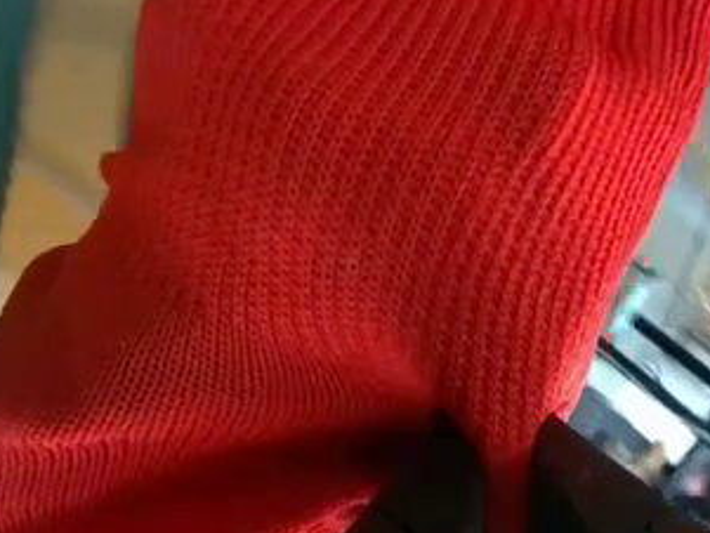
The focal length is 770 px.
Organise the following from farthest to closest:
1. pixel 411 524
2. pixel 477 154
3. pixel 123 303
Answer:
pixel 123 303, pixel 477 154, pixel 411 524

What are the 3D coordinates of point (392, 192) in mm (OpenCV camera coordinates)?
(5, -9, 91)

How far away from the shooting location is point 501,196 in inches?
3.48

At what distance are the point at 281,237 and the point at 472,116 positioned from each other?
0.03m

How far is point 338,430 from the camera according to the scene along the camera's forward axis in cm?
10.5

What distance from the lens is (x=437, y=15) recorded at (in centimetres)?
9.2

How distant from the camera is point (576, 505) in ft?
0.23

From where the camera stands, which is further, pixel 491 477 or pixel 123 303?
pixel 123 303

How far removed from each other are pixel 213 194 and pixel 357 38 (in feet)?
0.09

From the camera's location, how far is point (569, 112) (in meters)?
0.09

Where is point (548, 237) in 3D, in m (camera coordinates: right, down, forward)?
(0.023, -0.003, 0.089)

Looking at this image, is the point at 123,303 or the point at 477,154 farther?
the point at 123,303

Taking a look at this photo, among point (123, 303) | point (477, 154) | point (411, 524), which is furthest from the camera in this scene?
point (123, 303)

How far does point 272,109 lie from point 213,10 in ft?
0.05

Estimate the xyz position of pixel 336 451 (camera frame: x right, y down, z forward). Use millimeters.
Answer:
(-2, 26, 106)

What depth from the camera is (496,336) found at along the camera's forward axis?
8.9 centimetres

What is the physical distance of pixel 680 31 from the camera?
3.78 inches

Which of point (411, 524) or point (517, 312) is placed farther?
point (517, 312)

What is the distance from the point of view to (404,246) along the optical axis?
9.1 centimetres

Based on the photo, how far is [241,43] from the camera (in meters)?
0.10

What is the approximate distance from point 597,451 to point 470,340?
0.064 ft

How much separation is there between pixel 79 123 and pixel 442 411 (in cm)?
22.4

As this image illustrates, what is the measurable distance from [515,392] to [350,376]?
2.2cm
